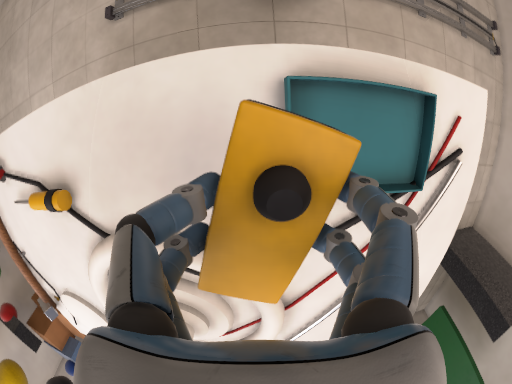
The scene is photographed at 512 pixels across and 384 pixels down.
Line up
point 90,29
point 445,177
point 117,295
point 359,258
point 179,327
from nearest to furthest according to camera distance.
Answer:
point 117,295, point 179,327, point 359,258, point 445,177, point 90,29

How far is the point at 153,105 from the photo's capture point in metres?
0.24

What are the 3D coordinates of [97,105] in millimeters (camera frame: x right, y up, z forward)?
(-236, 129, 237)

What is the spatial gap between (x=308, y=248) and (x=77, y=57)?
149.3 centimetres

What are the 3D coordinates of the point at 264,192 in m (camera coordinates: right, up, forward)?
(0.004, 0.000, 0.093)

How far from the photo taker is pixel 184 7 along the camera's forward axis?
2.298 ft

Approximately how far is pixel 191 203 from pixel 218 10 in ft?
3.46

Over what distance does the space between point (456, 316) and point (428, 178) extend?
2.44 metres

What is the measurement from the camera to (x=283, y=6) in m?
0.71

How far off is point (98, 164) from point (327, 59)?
0.37 m

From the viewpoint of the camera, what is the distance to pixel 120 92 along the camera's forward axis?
0.23m

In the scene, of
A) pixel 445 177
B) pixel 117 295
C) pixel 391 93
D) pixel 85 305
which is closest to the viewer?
pixel 117 295

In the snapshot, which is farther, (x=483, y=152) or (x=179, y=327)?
(x=483, y=152)

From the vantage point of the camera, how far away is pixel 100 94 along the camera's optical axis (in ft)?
0.76

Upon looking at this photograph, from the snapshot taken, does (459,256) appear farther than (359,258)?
Yes

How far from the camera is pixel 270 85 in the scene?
235 millimetres

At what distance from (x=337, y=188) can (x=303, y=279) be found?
324 mm

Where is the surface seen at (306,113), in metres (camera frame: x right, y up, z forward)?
(0.062, 0.097, 0.246)

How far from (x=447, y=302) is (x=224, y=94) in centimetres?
278.3

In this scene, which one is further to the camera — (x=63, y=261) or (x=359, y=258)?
(x=63, y=261)

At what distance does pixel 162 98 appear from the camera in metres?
0.24

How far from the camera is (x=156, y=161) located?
0.28 metres

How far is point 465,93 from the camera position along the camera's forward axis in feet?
0.69
